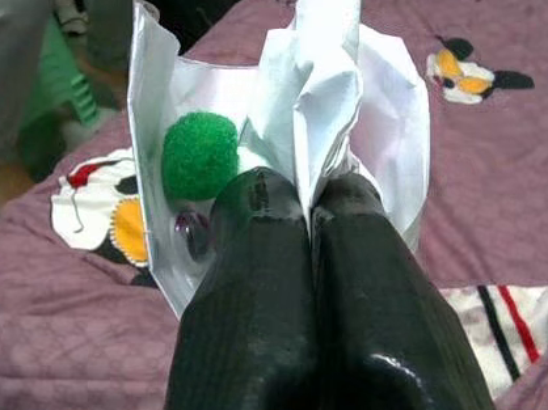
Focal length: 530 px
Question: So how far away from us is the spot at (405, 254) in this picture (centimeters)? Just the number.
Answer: 7.2

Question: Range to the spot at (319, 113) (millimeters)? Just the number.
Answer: 89

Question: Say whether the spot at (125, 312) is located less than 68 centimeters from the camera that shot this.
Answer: yep

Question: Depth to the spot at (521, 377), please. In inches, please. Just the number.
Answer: 14.8

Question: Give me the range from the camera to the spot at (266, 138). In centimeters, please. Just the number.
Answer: 10.9

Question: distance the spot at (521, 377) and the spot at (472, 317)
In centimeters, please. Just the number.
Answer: 4.9

